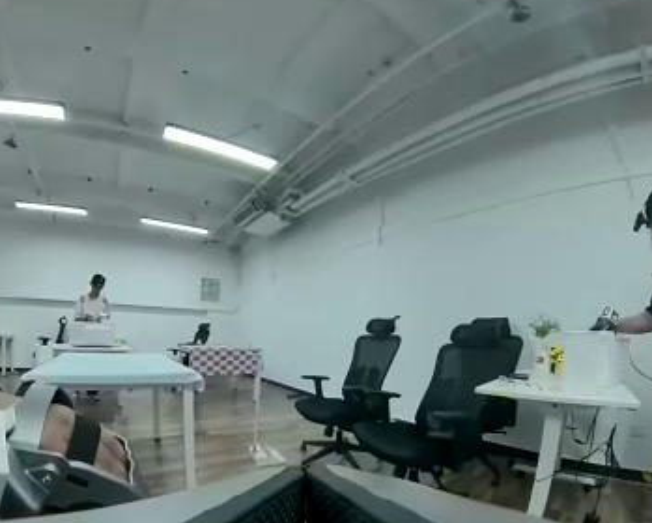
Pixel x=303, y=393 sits 4.1 metres from the camera.
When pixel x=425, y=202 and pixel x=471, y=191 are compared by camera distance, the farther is pixel x=425, y=202.
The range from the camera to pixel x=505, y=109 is 2.0 metres.
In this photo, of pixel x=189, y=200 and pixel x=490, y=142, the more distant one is pixel x=189, y=200.
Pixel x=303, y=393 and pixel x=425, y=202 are 3.2 metres apart.
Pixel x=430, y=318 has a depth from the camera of 2.7 metres.
